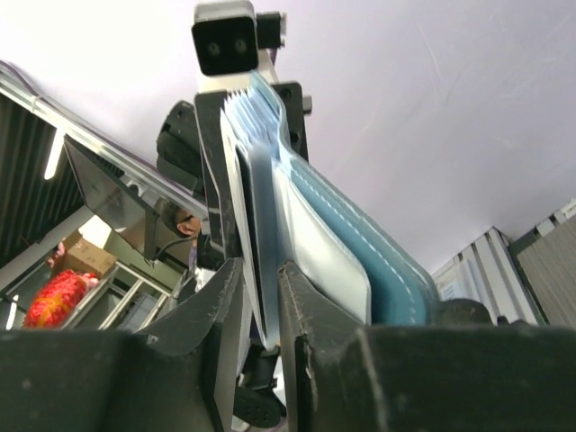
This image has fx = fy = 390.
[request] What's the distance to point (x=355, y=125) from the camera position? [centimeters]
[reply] 64.0 cm.
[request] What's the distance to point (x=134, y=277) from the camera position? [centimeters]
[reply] 402.3 cm.
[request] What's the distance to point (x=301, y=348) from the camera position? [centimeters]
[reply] 7.1 cm.
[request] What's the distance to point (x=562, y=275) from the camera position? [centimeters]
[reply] 50.5 cm.
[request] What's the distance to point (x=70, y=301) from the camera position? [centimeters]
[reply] 337.8 cm.
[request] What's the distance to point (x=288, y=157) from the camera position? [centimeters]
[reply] 14.9 cm.
